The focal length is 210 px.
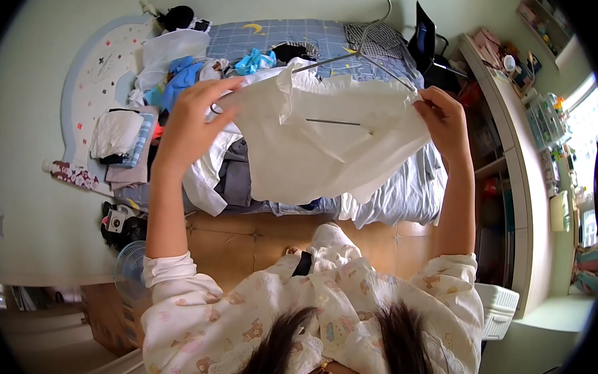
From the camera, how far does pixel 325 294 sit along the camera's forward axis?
27.4cm

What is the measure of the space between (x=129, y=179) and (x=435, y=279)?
1413 millimetres

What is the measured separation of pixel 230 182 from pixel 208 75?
26.80 inches

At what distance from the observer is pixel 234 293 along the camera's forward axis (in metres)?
0.317

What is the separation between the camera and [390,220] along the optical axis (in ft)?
3.387

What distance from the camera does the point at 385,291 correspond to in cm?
27.0

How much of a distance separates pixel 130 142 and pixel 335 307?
1.219 metres

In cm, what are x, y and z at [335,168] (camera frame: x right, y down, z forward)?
(7.8, -3.9, 44.3)

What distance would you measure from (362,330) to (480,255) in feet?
7.342

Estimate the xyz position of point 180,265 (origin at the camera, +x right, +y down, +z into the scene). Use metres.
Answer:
(-0.197, 0.132, 0.295)

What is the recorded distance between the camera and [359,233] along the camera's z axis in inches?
54.27

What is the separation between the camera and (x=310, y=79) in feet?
0.843

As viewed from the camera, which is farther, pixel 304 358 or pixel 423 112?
pixel 423 112

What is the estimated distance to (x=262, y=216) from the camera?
4.709 feet

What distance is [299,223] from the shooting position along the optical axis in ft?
4.764

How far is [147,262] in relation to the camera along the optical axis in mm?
267

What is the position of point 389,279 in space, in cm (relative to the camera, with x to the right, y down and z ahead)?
(15.1, 15.0, 30.0)

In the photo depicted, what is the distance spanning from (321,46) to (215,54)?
761 mm

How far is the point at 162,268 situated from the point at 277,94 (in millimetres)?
317
